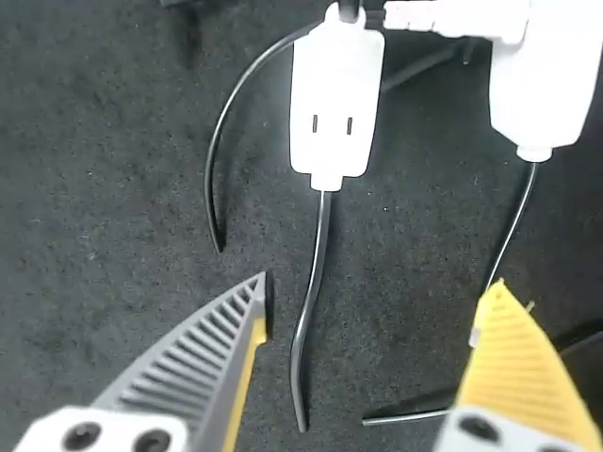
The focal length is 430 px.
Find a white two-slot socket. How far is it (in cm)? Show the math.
Pixel: (337, 60)
Edge pixels: (291, 93), (376, 102)
Size in the image = √((376 - 291)² + (102 - 93)²) = 85 px
Physical size ≈ 2.9 cm
Distance from the camera = focal length × physical size / size in the image = 430 × 2.9 / 85 = 14.7 cm
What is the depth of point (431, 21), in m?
0.129
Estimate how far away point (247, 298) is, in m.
0.118
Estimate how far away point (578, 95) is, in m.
0.130
